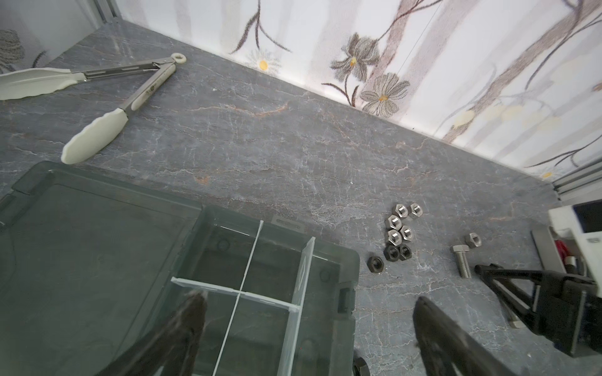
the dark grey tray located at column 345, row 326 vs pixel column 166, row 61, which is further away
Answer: pixel column 166, row 61
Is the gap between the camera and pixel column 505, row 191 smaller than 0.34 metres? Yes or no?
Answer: no
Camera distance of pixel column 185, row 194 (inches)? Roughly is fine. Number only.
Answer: 11
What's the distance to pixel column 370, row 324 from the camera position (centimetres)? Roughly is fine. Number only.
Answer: 28
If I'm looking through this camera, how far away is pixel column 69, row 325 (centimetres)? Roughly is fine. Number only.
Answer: 20
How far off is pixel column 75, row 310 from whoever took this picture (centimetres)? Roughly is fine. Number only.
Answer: 21
